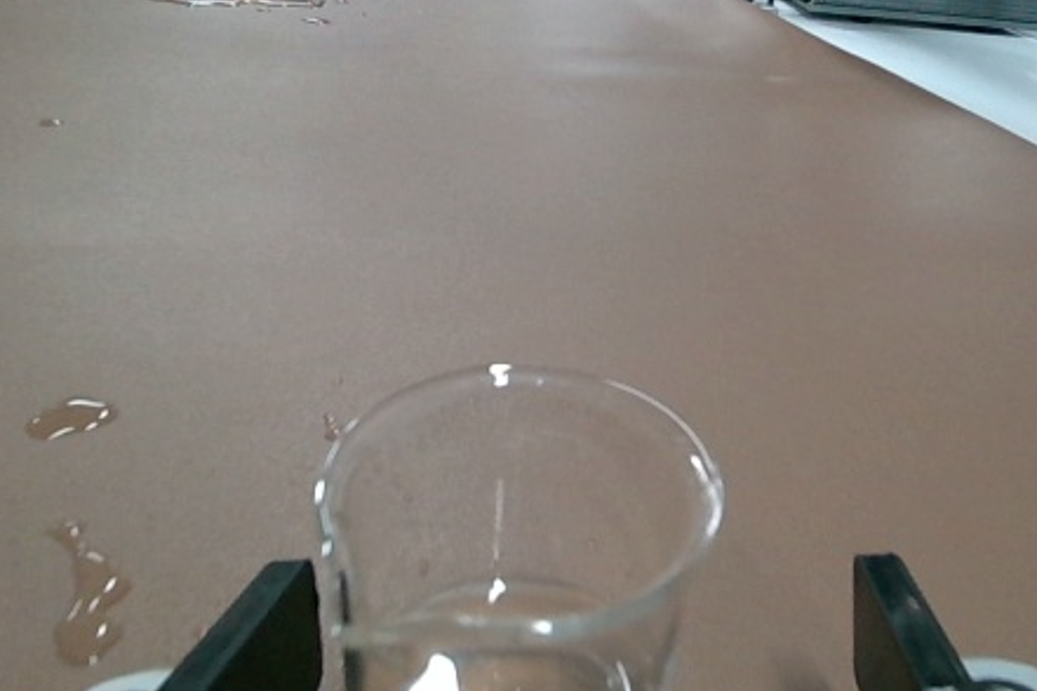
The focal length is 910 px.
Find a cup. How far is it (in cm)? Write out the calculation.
Pixel: (520, 515)
Opposite edges: (330, 580), (687, 580)
Size in the image = 687 − 330 = 357 px
Real size ≈ 6.9 cm
Depth = focal length × real size / size in the image = 910 × 6.9 / 357 = 17.6 cm
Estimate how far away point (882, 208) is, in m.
0.386
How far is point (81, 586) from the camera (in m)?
0.165
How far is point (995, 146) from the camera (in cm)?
48.4
